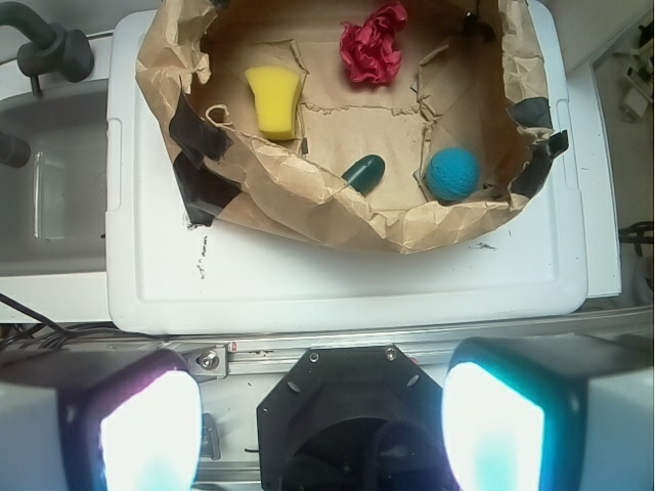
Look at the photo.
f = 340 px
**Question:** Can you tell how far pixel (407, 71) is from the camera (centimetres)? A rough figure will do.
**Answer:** 29

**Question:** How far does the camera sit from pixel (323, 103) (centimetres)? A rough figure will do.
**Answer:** 29

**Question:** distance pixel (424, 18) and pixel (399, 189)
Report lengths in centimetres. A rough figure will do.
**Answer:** 15

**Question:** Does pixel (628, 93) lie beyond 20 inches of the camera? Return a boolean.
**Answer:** true

